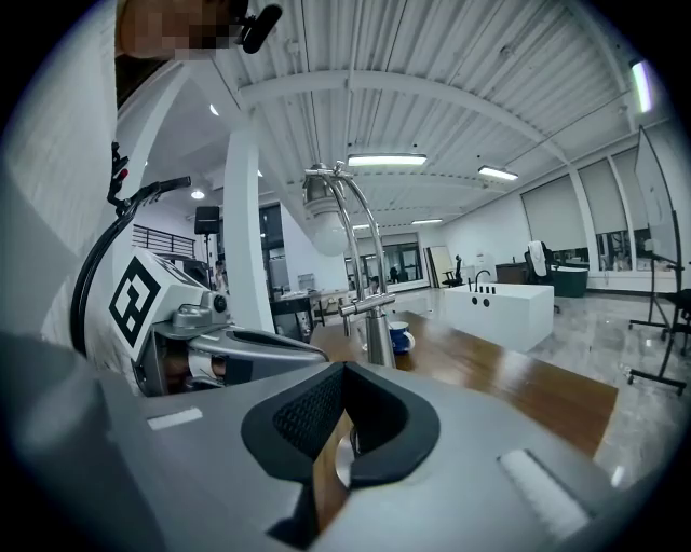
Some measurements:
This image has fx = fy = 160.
Query: Next, the distance between the lamp post at (377, 329) and the spot at pixel (363, 370). (Unit: centimetres)
Result: 5.2 centimetres
Query: What's the distance to the spot at pixel (205, 343) from the camera position in centimetres?
Result: 8.6 centimetres
Query: I'd like to know the distance between the spot at pixel (247, 321) and the spot at pixel (271, 349). (Unit: centimetres)
Result: 122.1 centimetres
